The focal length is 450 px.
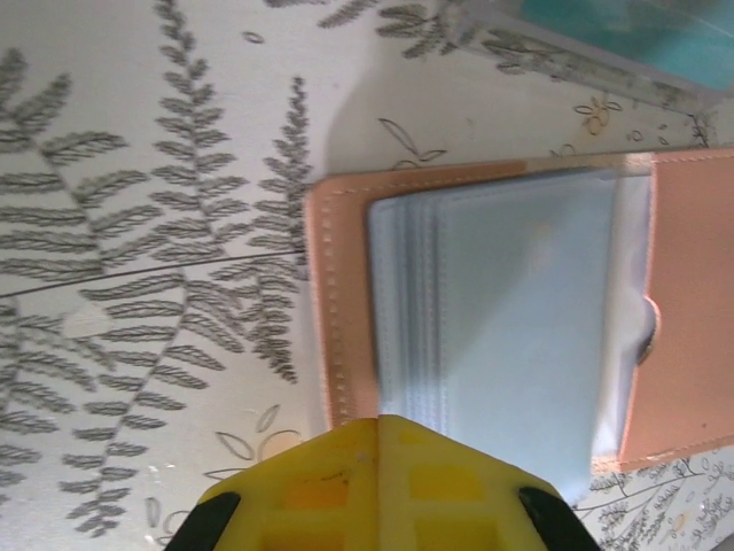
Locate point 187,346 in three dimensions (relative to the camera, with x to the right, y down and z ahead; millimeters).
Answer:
(-35, 13, 85)

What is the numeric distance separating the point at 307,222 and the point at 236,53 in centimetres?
3.2

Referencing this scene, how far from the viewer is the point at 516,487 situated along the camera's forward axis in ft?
0.207

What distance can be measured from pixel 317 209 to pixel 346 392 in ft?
0.131

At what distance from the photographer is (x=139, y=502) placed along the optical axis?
0.087 m

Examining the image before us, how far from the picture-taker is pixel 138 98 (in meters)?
0.072

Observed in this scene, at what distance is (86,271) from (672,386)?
166 millimetres

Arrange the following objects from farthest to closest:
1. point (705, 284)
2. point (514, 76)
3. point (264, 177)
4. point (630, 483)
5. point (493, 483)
point (630, 483) → point (705, 284) → point (514, 76) → point (264, 177) → point (493, 483)

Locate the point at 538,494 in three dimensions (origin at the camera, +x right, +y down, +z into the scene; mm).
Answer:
(23, 30, 61)

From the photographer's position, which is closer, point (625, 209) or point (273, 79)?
point (273, 79)

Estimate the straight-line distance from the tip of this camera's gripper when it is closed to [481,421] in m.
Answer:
0.029

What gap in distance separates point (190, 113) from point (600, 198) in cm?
9.4

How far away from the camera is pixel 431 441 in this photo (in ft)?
0.257

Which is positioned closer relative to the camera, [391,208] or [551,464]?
[391,208]

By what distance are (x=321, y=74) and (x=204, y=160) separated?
2.8 centimetres

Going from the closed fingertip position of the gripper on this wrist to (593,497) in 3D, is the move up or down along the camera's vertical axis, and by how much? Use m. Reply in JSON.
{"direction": "down", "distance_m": 0.051}

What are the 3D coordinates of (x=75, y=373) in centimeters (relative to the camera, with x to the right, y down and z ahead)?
(-5.2, 1.7, 7.7)

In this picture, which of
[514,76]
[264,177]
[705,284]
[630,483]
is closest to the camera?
[264,177]

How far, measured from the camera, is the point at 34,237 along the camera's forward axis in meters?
0.070

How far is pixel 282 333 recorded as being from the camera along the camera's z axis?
94 mm

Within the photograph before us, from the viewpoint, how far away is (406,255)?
0.091 metres

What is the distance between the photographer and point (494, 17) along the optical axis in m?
0.101

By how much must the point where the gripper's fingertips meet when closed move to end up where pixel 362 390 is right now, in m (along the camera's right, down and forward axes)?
(-0.004, -0.009, 0.004)

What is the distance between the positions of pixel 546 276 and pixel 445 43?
0.190 ft

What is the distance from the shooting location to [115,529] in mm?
86

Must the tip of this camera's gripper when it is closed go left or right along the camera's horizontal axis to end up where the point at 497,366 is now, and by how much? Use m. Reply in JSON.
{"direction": "right", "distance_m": 0.028}

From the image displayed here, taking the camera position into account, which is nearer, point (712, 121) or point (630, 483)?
point (712, 121)
